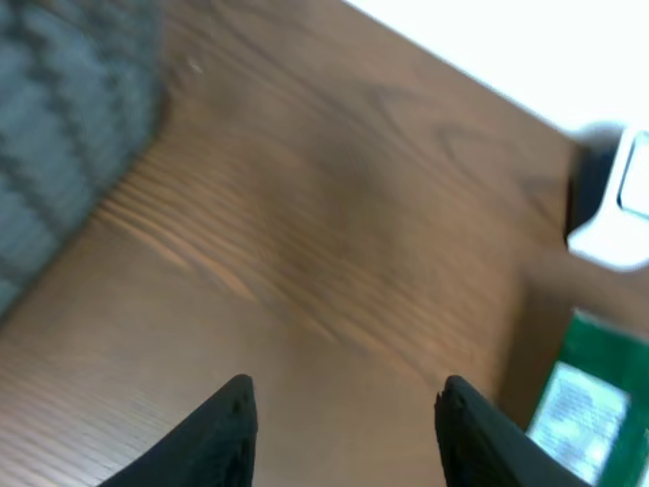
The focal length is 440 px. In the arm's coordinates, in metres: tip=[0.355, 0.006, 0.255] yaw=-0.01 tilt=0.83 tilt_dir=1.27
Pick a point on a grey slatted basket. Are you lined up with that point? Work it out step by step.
Grey slatted basket: pixel (35, 80)
Where the gripper would land if lowered straight down: (235, 392)
Error right in the image: about -0.105 m
Error up in the image: about 0.118 m
Image right, in the arm's axes = (cos(yaw), sin(yaw)) = (cos(-0.01), sin(-0.01)) = (1.000, -0.010)
Image up, in the arm's axes = (-sin(yaw), cos(yaw)) = (0.010, 1.000)
Move = error right * image right + error up * image up = -0.105 * (1.000, -0.010) + 0.118 * (0.010, 1.000) = (-0.104, 0.119) m
Goal = tip + move = (0.355, 0.006) + (-0.104, 0.119) = (0.251, 0.125) m
Length of the move = sqrt((-0.104)^2 + 0.119^2) = 0.158 m
Lined up (within 0.02 m)? 0.158 >= 0.02, so no
